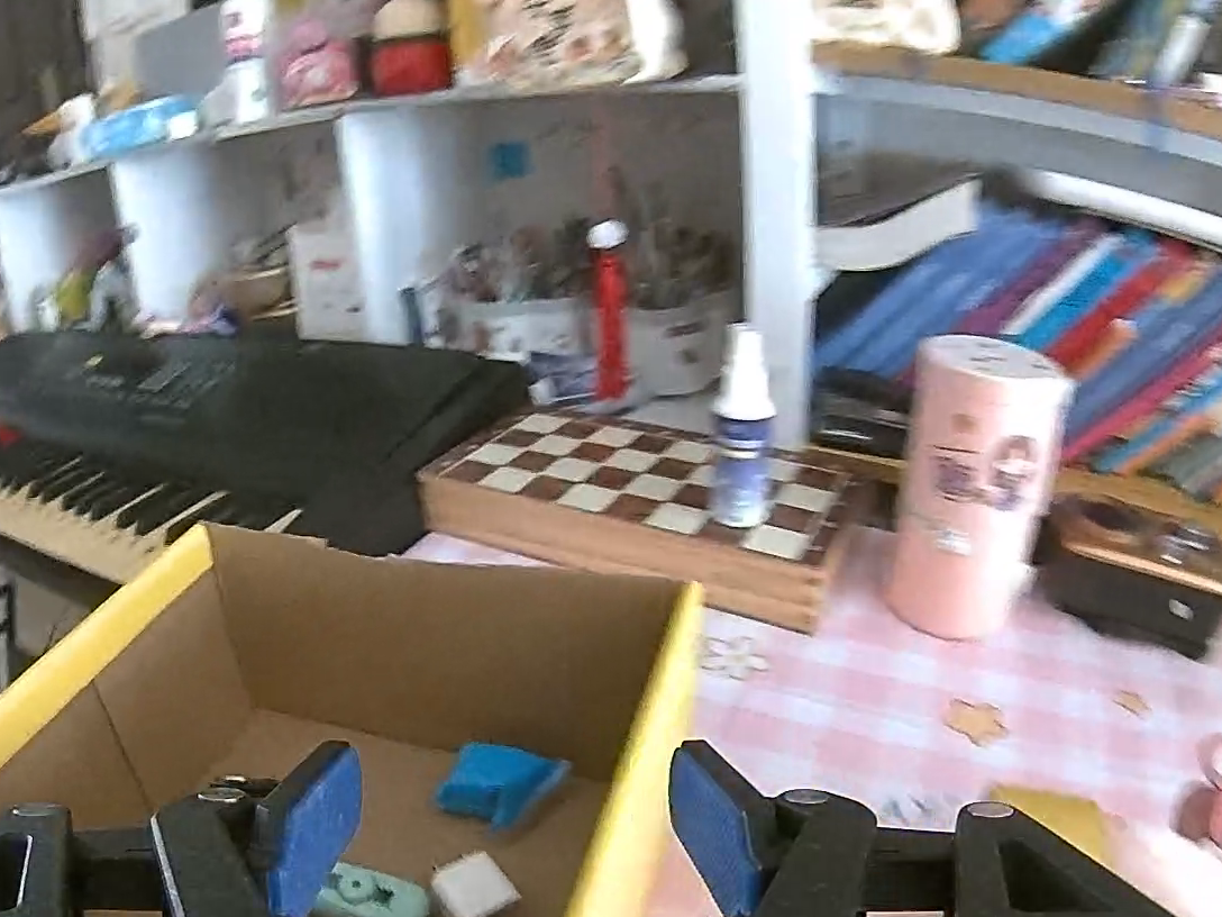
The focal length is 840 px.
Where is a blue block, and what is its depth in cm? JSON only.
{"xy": [498, 781], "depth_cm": 35.5}
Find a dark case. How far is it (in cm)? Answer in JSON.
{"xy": [1134, 577], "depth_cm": 40.1}
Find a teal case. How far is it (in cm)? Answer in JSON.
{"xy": [372, 900], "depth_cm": 31.2}
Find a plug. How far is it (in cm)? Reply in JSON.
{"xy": [474, 891], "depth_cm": 30.3}
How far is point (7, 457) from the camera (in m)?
0.78
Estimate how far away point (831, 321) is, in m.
0.59
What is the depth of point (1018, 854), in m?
0.07
